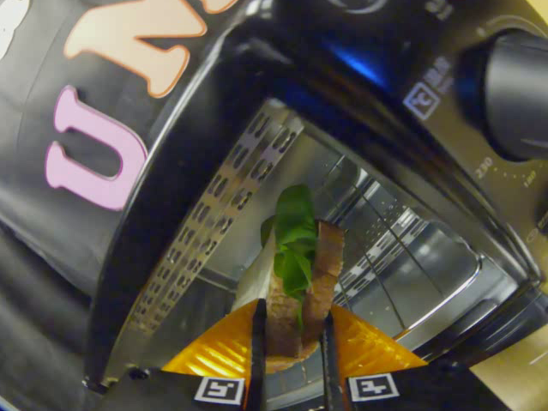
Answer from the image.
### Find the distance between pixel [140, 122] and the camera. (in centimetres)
53.0

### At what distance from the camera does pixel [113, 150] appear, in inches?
22.2

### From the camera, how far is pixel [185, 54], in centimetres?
45.6

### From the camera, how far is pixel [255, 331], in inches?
4.3

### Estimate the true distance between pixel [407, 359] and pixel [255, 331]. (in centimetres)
6.4

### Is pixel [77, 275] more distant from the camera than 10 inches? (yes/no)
Yes

